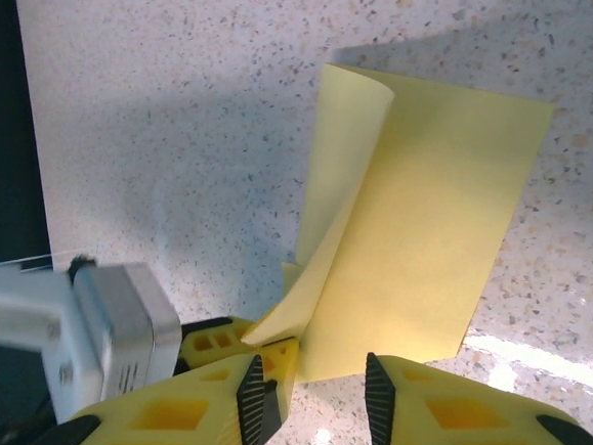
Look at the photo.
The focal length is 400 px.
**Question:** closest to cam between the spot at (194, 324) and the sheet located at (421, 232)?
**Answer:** the sheet located at (421, 232)

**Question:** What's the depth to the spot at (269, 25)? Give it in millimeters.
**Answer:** 207 mm

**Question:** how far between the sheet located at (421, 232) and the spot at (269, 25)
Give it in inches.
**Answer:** 5.2 in

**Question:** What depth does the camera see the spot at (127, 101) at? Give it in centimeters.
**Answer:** 34.8 cm

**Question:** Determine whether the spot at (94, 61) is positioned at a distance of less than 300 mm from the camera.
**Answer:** no

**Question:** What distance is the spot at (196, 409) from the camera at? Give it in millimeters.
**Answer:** 70 mm

